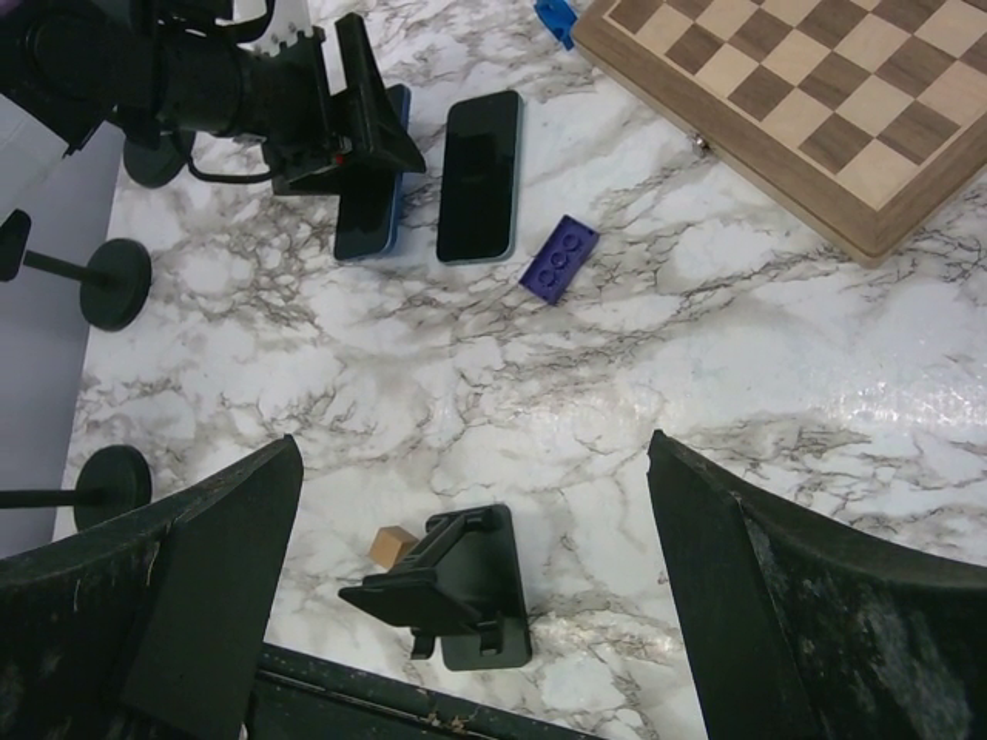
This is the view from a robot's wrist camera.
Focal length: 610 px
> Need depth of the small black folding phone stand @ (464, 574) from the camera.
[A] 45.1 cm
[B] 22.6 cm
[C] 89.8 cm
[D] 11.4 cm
A
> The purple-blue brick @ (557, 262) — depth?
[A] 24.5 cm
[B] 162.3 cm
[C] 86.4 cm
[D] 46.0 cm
D
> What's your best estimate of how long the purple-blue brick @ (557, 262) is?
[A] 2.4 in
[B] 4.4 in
A
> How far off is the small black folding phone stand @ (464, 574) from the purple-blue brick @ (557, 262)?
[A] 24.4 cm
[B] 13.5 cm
A
